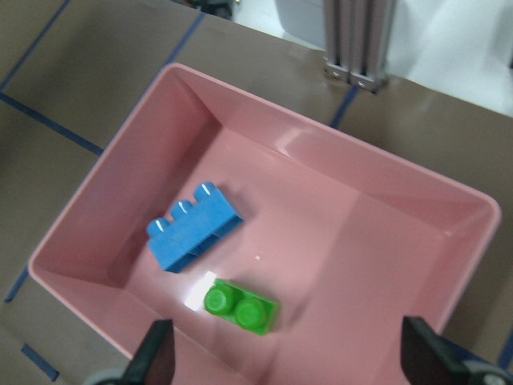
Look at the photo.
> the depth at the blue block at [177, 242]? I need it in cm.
38.6
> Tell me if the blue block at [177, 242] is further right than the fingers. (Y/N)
N.
